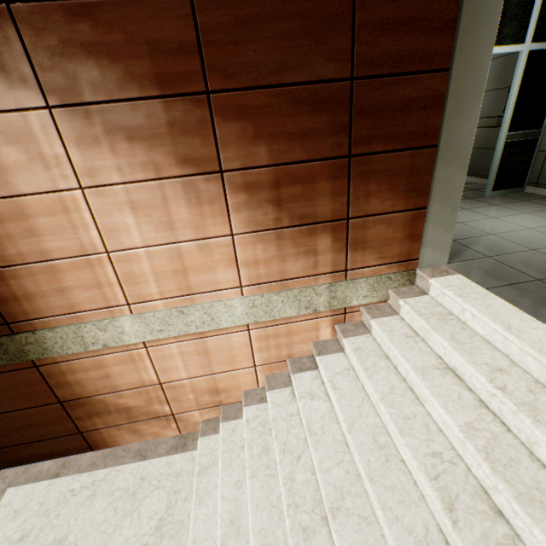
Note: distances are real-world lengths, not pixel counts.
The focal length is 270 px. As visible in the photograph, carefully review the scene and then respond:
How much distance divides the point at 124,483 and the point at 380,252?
3503 millimetres

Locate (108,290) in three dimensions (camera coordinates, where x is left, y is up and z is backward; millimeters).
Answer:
(1403, -149, -2332)

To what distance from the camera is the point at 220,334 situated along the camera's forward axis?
271 centimetres

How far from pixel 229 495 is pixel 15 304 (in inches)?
94.9

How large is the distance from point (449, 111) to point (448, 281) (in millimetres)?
1369

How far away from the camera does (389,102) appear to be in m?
2.01

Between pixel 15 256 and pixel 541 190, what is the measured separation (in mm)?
6880

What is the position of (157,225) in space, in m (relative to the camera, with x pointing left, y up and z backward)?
(0.91, 0.37, -2.15)

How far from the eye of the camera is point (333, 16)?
1.74 m

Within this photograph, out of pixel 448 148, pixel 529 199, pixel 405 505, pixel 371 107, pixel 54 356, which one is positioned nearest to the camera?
pixel 405 505

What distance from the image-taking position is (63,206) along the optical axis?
2.00 m

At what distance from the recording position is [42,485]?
9.52 feet

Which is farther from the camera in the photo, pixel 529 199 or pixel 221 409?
pixel 529 199

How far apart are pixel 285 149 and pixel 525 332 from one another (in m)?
2.06

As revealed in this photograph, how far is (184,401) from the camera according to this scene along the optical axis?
9.96 feet

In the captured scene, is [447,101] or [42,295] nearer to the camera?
[447,101]

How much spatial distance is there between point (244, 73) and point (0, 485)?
184 inches

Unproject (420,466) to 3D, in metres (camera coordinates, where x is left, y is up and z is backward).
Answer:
(-0.88, -1.16, -1.63)

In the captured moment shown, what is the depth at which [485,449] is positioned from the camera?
1.52 m

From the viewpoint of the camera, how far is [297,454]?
2260 mm

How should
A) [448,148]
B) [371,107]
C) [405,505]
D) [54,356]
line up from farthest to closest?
[54,356], [448,148], [371,107], [405,505]

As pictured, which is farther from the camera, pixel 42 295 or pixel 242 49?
pixel 42 295

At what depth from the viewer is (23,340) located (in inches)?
94.0
